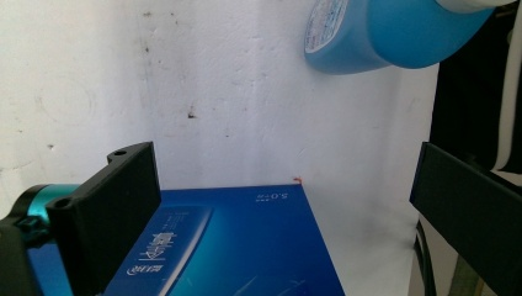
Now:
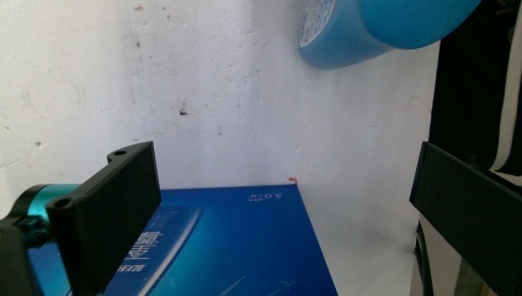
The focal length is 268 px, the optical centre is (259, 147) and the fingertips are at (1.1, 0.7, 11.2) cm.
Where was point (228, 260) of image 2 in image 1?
[240, 260]
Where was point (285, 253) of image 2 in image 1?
[293, 253]
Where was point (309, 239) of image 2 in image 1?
[315, 239]
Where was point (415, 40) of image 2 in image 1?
[416, 61]
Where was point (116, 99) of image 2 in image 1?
[125, 103]
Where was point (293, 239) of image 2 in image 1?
[301, 240]
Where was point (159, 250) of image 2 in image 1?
[174, 251]
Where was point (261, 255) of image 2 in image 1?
[271, 256]
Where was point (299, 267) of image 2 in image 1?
[308, 266]
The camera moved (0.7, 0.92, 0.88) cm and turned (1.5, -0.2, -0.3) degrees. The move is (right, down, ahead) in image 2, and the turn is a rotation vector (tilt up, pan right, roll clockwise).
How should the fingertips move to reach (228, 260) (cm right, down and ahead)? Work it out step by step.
Same point in image 1: (240, 260)
Lens distortion: small
Without the rotation = (240, 260) rotated by (-1.5, 0.2, 0.3) degrees = (240, 268)
Parallax in x = 240 - 228 = 12 px
Pixels from centre = 240 - 259 = -19 px
Depth = (focal length · move right - pixels from centre · move ahead) / parallax = (268 · 0.7 - (-19) · 0.88) / 12 = (187.6 - (-16.72)) / 12 = 204.32 / 12 = 17.0 cm
Right of the camera = (x - centre x) · depth / focal length = (228 - 259) · 17.0 / 268 = -2.0 cm
Down from the camera = (y - centre y) · depth / focal length = (260 - 147) · 17.0 / 268 = 7.2 cm
From the fingertips = (right, down, depth) - fingertips = (-2.0, 7.2, 17.0) - (1.1, 0.7, 11.2) = (-3.1, 6.5, 5.8) cm
Between the fingers? no
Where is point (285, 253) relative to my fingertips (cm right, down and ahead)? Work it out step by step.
Same point in image 1: (293, 253)
Lens distortion: small
Without the rotation = (293, 253) rotated by (-1.5, 0.2, 0.3) degrees = (294, 261)
Parallax in x = 294 - 285 = 9 px, too small to triangulate
Depth ≈ 17.5 cm
Right of the camera = (x - centre x) · depth / focal length = (285 - 259) · 17.5 / 268 = 1.7 cm
Down from the camera = (y - centre y) · depth / focal length = (253 - 147) · 17.5 / 268 = 6.9 cm
From the fingertips = (right, down, depth) - fingertips = (1.7, 6.9, 17.5) - (1.1, 0.7, 11.2) = (0.6, 6.2, 6.3) cm
Between the fingers? no
